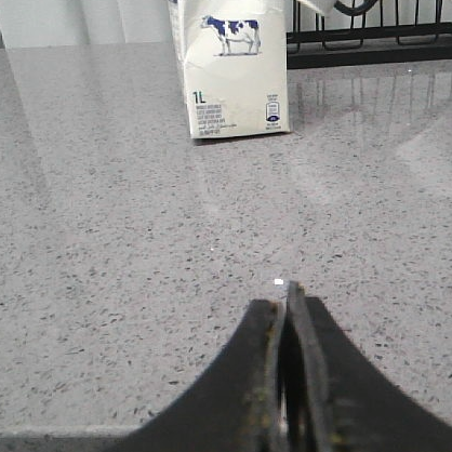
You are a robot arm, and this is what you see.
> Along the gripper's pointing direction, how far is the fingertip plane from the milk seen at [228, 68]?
28.3 centimetres.
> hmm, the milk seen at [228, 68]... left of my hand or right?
Left.
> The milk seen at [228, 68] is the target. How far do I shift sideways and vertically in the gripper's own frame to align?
3.2 centimetres to the left, 3.6 centimetres up.
